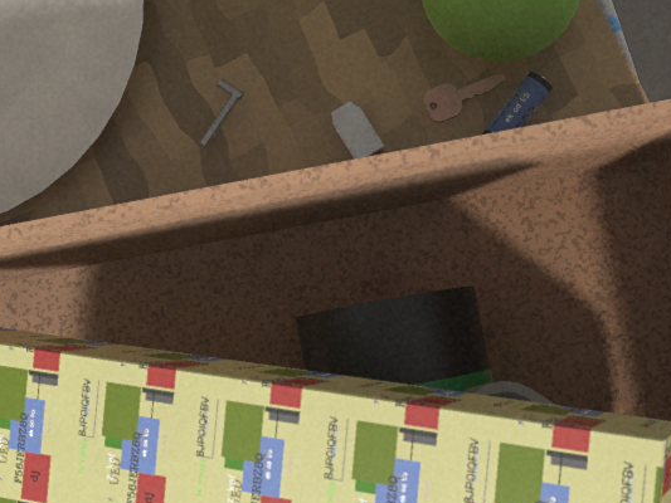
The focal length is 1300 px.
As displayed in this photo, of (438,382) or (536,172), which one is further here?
(536,172)

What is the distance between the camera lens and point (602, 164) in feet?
2.098

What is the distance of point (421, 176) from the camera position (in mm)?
559

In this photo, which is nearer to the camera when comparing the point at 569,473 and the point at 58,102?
the point at 569,473

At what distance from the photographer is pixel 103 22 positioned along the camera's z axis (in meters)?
0.686

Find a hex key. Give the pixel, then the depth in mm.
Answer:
(224, 111), 685 mm

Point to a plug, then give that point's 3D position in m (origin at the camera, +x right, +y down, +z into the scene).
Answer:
(356, 131), at (0.011, -0.062, 0.667)

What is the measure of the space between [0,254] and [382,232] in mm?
202

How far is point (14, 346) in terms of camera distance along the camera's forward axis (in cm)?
53.4

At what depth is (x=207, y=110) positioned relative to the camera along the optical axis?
690mm

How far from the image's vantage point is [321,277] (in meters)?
0.676

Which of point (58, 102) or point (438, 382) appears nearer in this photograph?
point (438, 382)

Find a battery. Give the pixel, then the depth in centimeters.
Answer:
[520,105], 66.1 centimeters

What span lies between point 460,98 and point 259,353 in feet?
0.555

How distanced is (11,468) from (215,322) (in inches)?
6.73

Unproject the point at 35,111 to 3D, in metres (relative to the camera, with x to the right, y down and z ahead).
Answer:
(-0.160, -0.075, 0.689)

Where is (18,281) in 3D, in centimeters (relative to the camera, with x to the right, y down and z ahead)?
(-17.0, 1.6, 69.0)

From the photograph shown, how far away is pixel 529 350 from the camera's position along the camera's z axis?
66.5 centimetres

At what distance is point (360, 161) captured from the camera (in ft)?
1.672

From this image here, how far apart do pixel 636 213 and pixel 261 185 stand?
23.8 cm
